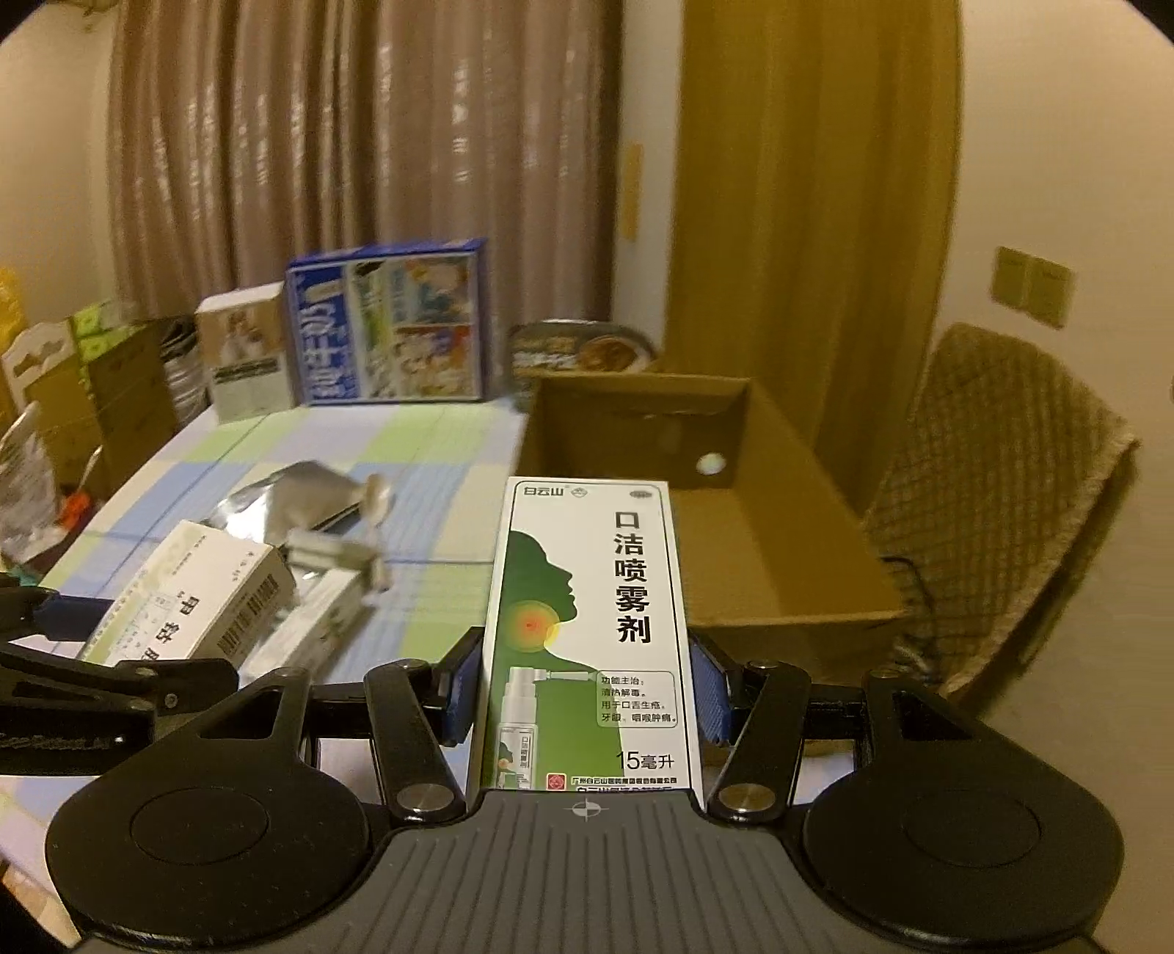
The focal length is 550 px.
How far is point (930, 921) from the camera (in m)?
0.03
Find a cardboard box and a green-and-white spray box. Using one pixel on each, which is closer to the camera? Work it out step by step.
Cardboard box: pixel (780, 571), depth ≈ 43.9 cm
Green-and-white spray box: pixel (588, 677), depth ≈ 12.2 cm
Depths: 12.2 < 43.9
Closer: green-and-white spray box
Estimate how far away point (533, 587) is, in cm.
14.0
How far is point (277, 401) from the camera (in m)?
0.73
